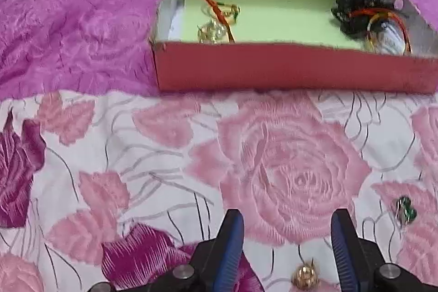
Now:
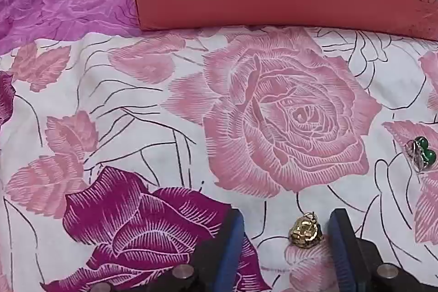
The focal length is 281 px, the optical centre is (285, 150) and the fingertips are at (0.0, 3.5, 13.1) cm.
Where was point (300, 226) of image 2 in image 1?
[301, 271]
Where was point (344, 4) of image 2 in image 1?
[343, 71]
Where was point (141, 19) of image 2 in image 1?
[159, 81]
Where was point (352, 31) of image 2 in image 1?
[350, 92]
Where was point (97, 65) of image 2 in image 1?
[124, 128]
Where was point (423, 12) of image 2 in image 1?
[416, 71]
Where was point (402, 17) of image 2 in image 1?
[397, 77]
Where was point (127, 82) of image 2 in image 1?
[151, 146]
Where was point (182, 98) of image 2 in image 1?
[201, 163]
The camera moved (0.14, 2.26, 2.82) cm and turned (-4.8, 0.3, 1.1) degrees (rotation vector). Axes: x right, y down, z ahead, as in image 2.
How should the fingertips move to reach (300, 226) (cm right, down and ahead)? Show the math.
Same point in image 1: (301, 271)
Lens distortion: too large to triangulate
Estimated depth ~ 11.5 cm
Right of the camera = (x - centre x) * depth / focal length = (300 - 285) * 11.5 / 281 = 0.6 cm
Down from the camera = (y - centre y) * depth / focal length = (226 - 150) * 11.5 / 281 = 3.1 cm
Offset = (right, down, depth) - fingertips = (0.6, 3.1, 11.5) - (0.0, 3.5, 13.1) = (0.6, -0.4, -1.6) cm
Between the fingers? yes
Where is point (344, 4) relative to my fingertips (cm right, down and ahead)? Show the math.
Same point in image 1: (343, 71)
Lens distortion: too large to triangulate
Estimated depth ~ 17.7 cm
Right of the camera ~ 4.2 cm
Down from the camera ~ -10.3 cm
Offset = (right, down, depth) - fingertips = (4.2, -10.3, 17.7) - (0.0, 3.5, 13.1) = (4.2, -13.8, 4.6) cm
Between the fingers? no
